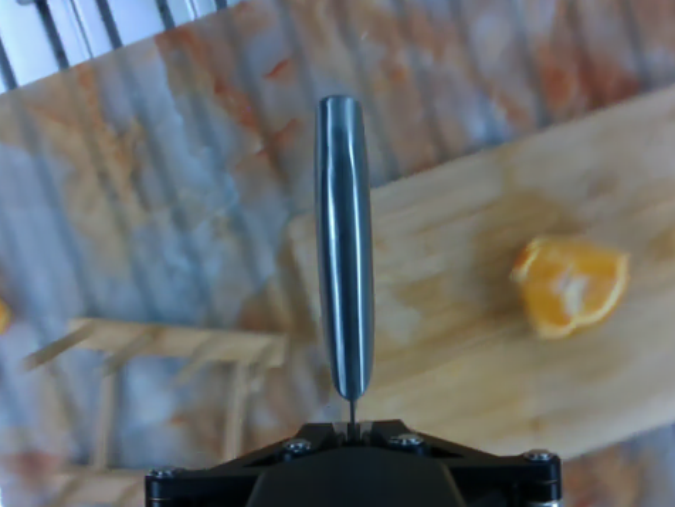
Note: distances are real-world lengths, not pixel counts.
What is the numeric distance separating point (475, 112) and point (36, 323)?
0.356 meters

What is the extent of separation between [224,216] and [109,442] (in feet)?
0.621

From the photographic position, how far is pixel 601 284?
1.408 ft

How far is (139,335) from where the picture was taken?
0.466 metres

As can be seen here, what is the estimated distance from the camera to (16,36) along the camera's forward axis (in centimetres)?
46.1

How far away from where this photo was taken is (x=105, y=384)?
1.573 feet

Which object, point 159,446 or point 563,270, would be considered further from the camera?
point 159,446

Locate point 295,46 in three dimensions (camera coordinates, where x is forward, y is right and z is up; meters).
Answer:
(0.463, -0.030, 0.148)

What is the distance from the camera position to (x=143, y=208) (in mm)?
471

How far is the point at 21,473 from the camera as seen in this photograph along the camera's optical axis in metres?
0.486

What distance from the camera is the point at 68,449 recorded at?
0.484 meters

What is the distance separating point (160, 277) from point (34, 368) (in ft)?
0.375

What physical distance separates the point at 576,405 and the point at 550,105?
222 mm

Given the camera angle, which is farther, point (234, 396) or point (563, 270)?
point (234, 396)

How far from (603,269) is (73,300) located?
376mm

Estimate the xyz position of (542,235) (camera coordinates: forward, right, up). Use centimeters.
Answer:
(45.9, 14.8, 1.3)

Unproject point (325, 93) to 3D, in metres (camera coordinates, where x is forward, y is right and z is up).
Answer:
(0.466, -0.009, 0.116)

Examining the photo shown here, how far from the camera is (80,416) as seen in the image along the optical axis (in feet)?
1.584

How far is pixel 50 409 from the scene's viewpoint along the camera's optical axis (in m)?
0.482

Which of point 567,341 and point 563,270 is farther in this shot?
point 567,341

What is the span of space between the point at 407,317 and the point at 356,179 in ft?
1.020
